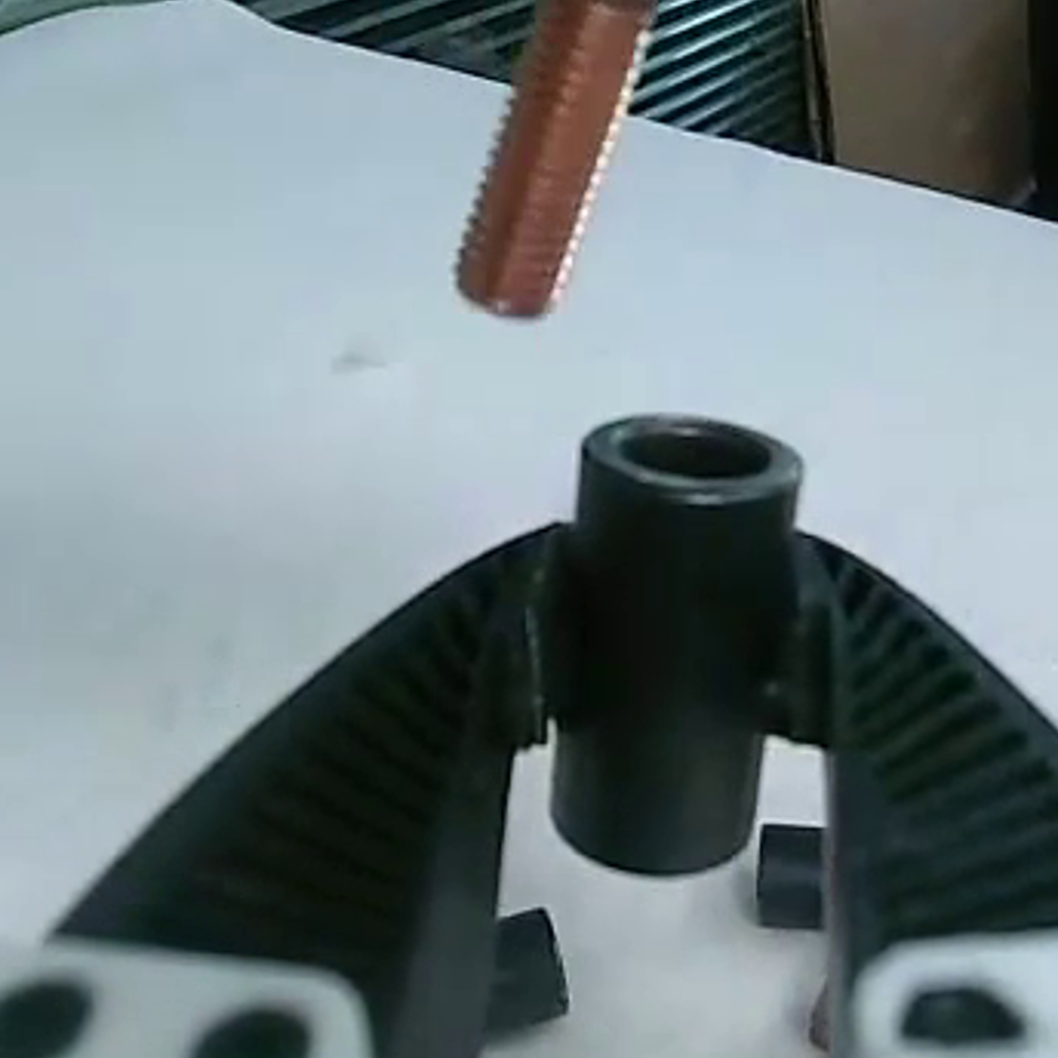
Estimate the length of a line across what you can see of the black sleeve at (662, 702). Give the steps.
Actual size ≈ 4.2 cm
Edge pixels: (644, 874), (693, 416)
Size in the image = √((693 - 644)² + (874 - 416)²) = 461 px
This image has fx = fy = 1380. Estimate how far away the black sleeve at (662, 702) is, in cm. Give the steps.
Distance = focal length × actual size / size in the image = 1380 × 4.2 / 461 = 12.6 cm
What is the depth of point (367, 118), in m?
0.591
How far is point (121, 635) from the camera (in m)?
0.307
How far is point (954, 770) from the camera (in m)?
0.100
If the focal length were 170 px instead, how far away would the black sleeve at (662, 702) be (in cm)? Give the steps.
Distance = focal length × actual size / size in the image = 170 × 4.2 / 461 = 1.5 cm
